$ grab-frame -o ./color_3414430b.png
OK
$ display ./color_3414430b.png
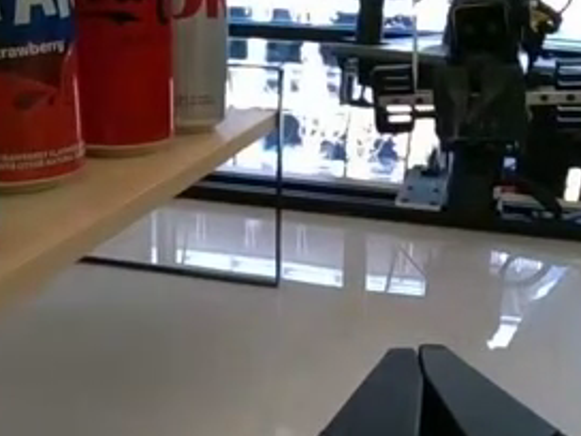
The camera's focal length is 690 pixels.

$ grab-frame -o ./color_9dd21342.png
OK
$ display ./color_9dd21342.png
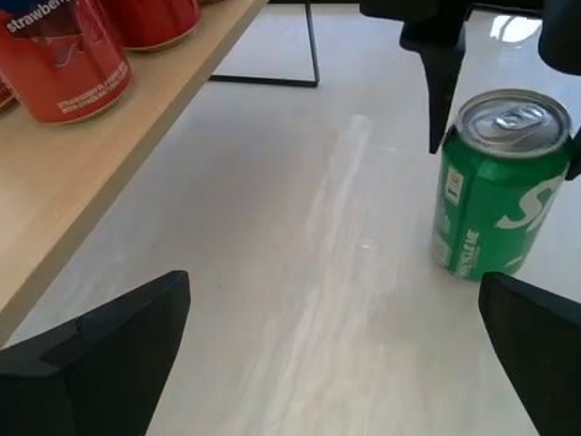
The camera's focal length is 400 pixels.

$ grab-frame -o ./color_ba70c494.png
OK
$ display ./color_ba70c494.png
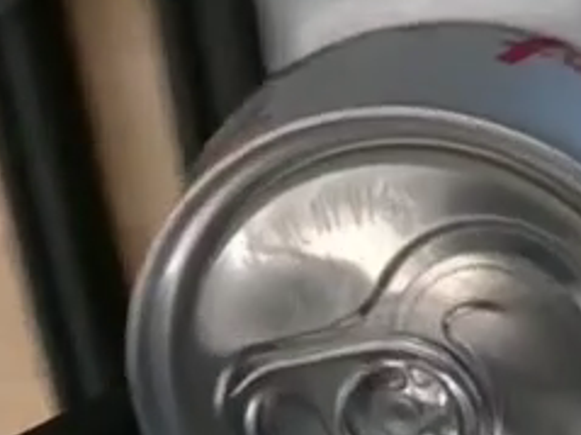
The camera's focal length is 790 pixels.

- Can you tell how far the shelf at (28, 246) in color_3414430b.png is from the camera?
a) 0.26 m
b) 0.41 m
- a) 0.26 m
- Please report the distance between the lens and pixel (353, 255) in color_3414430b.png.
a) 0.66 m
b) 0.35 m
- a) 0.66 m
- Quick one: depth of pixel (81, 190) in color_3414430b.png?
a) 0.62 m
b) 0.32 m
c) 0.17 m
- b) 0.32 m
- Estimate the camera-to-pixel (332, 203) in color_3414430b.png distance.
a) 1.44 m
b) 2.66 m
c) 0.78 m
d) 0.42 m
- c) 0.78 m
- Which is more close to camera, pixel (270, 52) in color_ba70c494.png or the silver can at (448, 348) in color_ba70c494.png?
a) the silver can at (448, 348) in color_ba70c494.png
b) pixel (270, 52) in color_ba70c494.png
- a) the silver can at (448, 348) in color_ba70c494.png
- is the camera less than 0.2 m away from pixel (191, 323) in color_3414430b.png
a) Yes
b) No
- b) No
